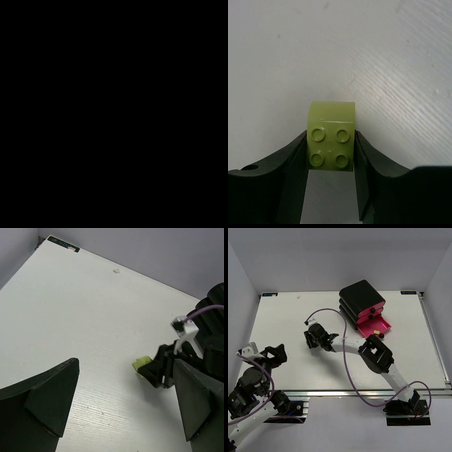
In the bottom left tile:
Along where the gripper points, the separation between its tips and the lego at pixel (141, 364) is seventeen centimetres.
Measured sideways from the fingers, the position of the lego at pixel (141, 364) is three centimetres right.
